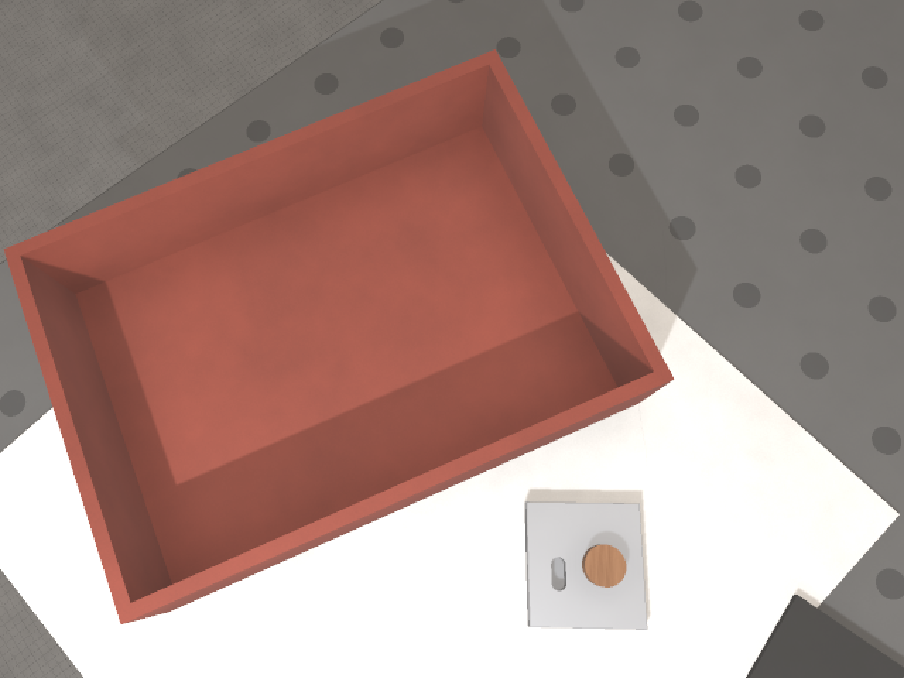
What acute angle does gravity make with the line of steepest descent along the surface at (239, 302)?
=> 90°
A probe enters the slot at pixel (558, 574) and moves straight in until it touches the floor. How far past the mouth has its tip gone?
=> 0.8cm
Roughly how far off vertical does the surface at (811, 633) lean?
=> 90°
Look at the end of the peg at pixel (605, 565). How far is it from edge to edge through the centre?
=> 2.2cm
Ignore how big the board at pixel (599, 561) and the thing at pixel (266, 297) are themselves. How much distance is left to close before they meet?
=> 2.5cm
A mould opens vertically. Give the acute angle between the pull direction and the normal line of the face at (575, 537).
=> 0°
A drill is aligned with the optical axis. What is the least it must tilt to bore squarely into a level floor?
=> 15°
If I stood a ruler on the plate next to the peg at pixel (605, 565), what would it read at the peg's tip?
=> 0.8cm
